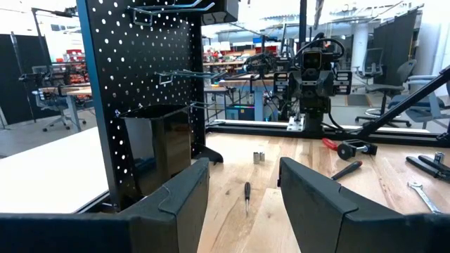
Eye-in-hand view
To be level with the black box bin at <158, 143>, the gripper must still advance 0.193 m.
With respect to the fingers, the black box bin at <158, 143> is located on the left.
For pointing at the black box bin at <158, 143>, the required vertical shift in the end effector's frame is down.
